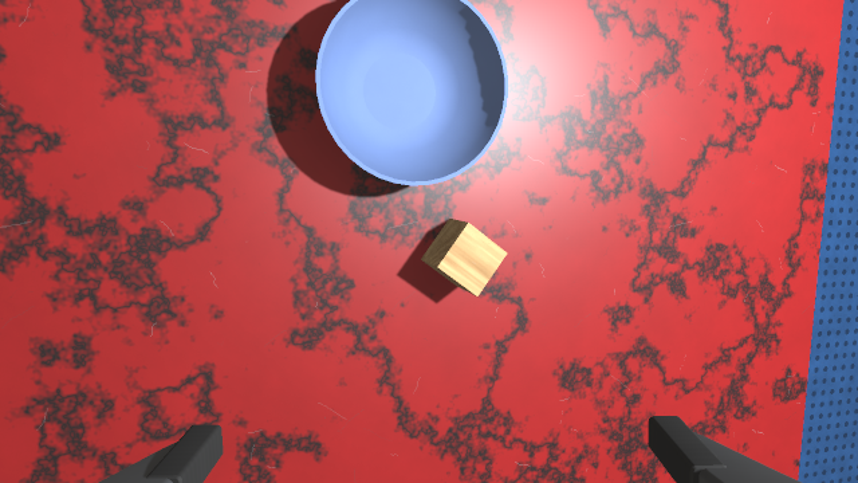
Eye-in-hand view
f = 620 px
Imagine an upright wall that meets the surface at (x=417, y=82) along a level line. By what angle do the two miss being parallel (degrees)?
90°
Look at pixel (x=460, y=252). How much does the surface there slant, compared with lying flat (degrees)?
0°
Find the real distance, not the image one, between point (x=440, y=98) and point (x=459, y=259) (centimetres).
13.0 cm
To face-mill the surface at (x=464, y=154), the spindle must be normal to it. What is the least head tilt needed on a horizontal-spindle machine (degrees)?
24°
